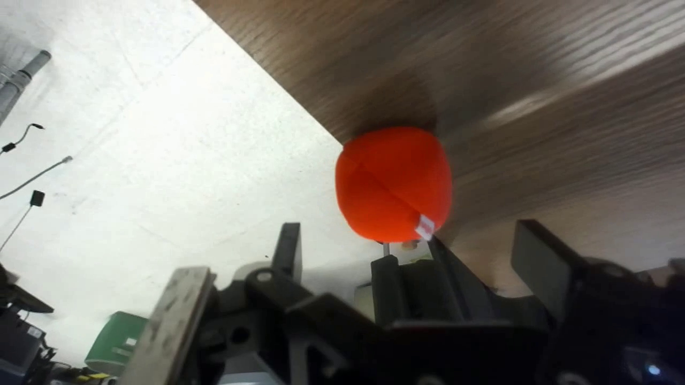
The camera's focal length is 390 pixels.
<question>I'm curious how wide the orange-red ball is.</question>
<answer>4.9 cm, roughly.</answer>
<question>How far from the camera would you say the orange-red ball is?</question>
<answer>The depth is 15.3 cm.</answer>
<question>Let me know the depth of the white tag.</question>
<answer>15.7 cm.</answer>
<question>Using depth, how far is the orange-red ball at x=390, y=182 from the white tag at x=426, y=226?</question>
<answer>That's roughly 2.3 cm.</answer>
